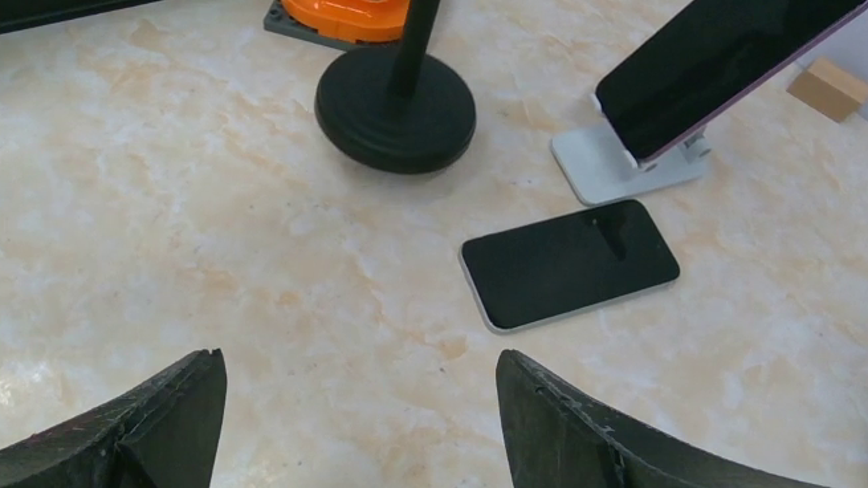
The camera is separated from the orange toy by 0.45 m.
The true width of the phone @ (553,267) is 0.07 m.
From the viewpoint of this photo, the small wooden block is 0.47 m away.
